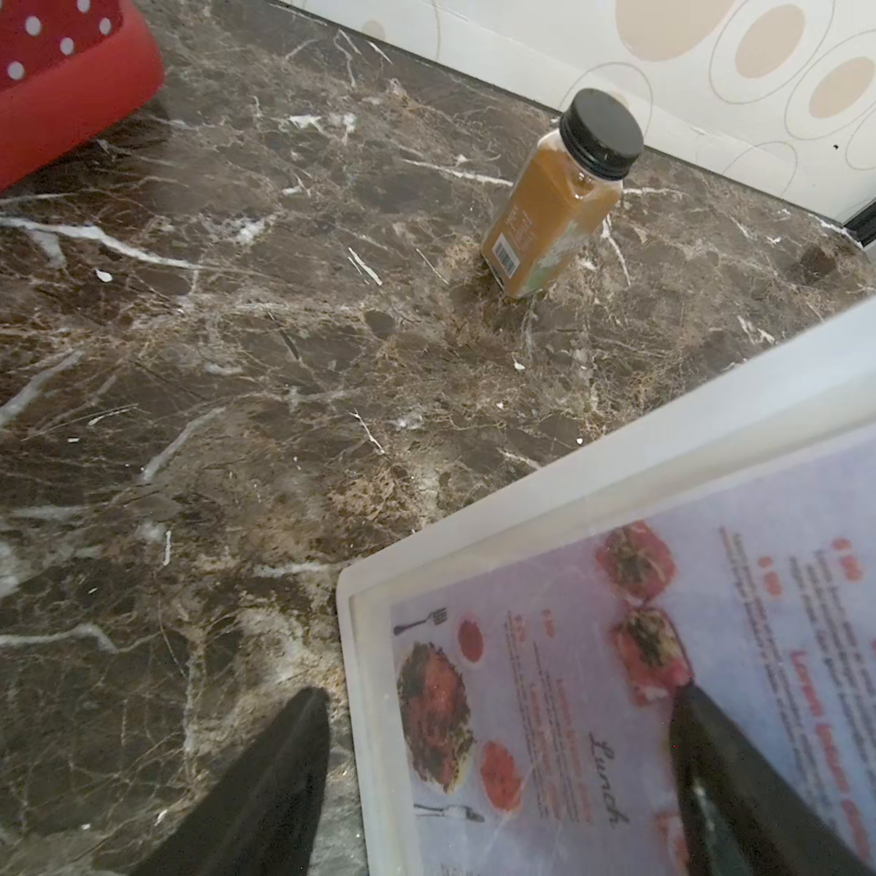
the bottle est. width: 50 mm
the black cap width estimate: 40 mm
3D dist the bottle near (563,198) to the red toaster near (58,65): 223 mm
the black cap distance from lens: 237 mm
